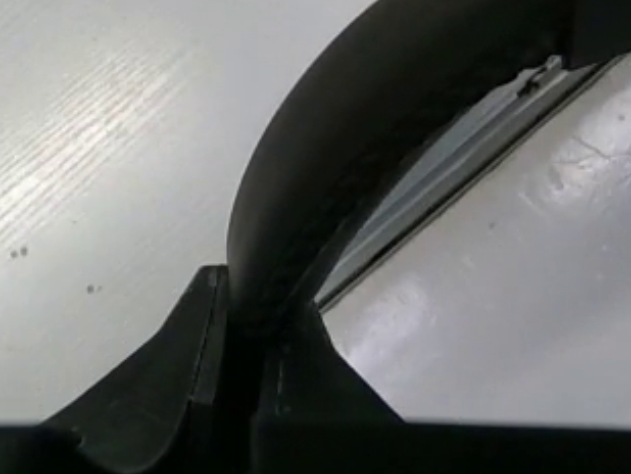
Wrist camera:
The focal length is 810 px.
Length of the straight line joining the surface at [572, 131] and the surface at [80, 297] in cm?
~27.0 cm

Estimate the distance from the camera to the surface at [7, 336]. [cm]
~41.3 cm

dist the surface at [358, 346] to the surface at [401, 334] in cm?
~2.4 cm

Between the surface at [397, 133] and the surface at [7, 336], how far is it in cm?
~36.9 cm

